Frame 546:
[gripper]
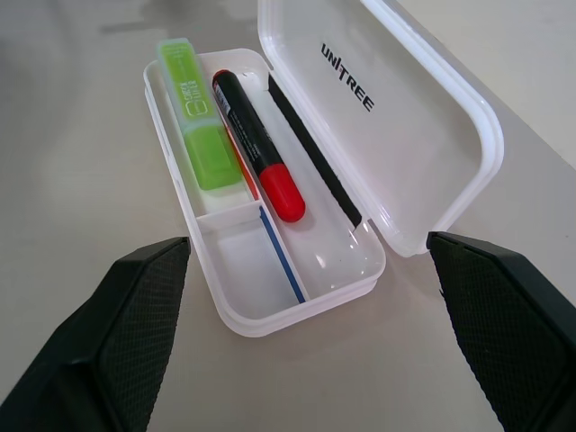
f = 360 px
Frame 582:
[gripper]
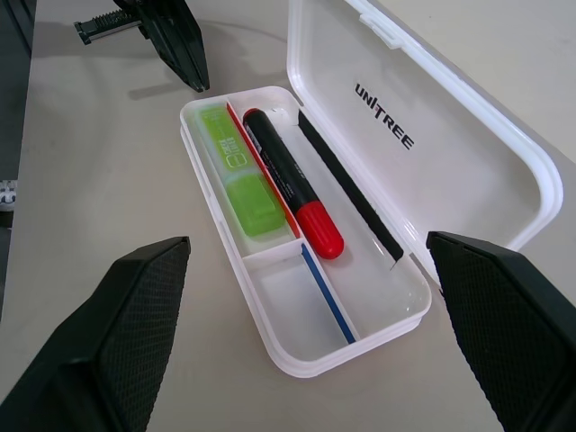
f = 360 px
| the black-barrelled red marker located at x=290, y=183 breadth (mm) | 19 |
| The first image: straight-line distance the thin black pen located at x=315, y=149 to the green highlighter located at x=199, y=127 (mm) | 75 |
